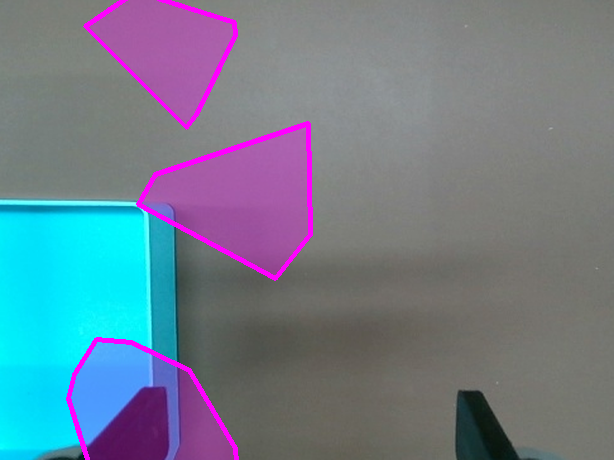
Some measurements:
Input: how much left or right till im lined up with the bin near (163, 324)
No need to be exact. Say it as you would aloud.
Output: one hundred eighty-four millimetres to the left
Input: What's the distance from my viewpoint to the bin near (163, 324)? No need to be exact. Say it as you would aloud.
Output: five hundred twenty-two millimetres
